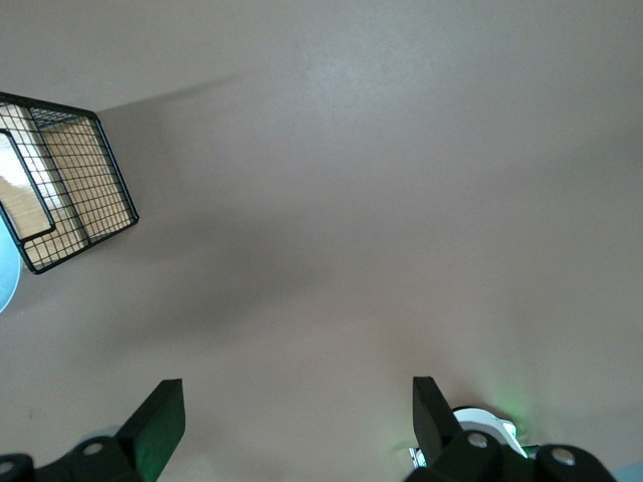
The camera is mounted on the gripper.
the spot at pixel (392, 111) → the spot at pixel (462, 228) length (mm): 210
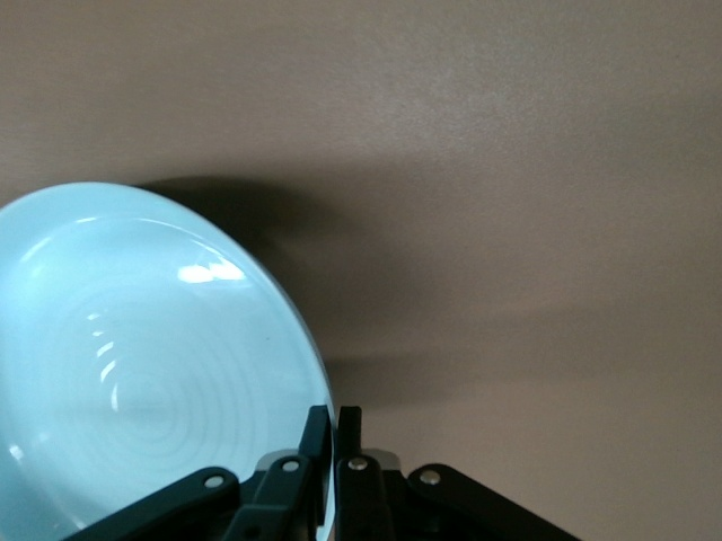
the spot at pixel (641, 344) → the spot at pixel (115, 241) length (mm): 229
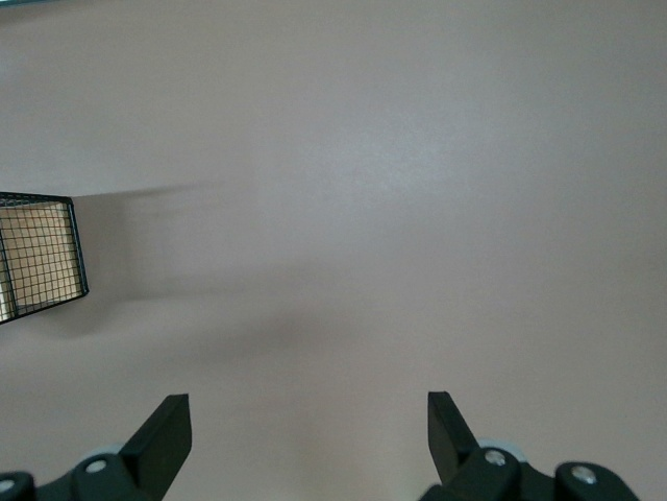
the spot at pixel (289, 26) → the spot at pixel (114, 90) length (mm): 284
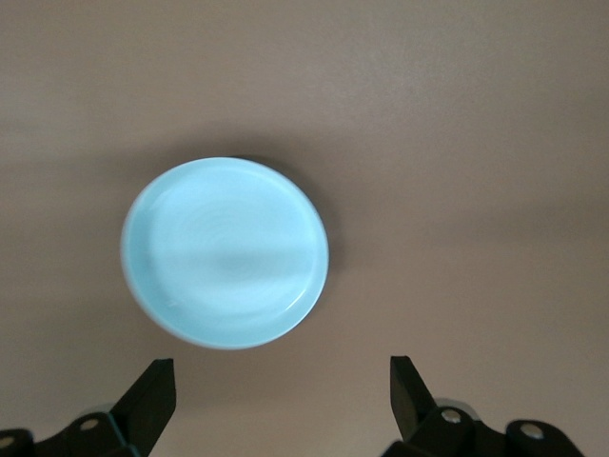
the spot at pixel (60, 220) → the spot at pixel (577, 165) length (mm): 470
